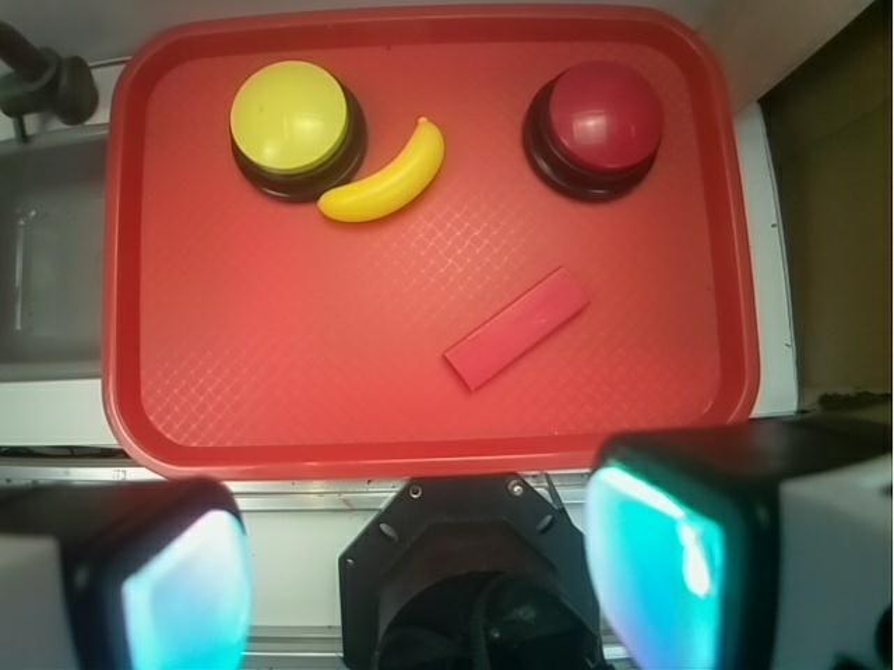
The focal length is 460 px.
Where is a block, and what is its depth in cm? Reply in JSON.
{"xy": [514, 328], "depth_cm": 28.0}
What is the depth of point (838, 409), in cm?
27.4
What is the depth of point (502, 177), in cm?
29.9
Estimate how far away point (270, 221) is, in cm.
29.5
